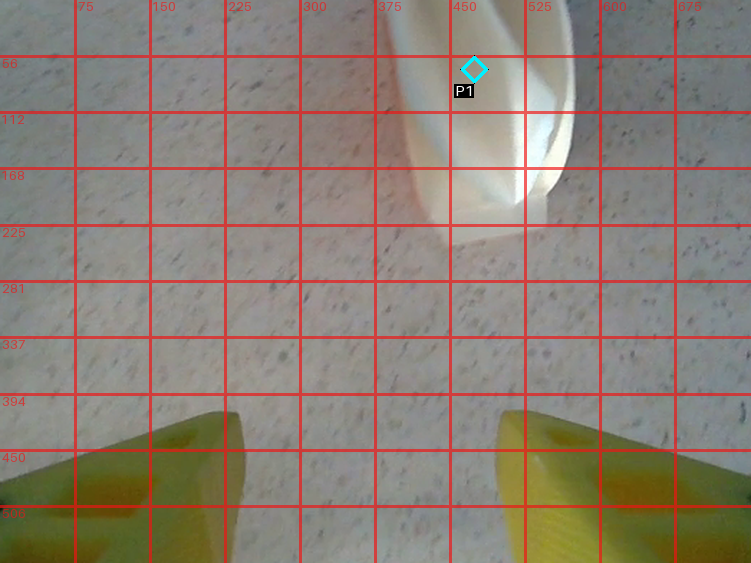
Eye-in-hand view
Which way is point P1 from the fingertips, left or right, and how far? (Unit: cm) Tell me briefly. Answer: Looks like 3.4 cm right.
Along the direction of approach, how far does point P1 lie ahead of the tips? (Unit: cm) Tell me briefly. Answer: Approx. 11.2 cm.
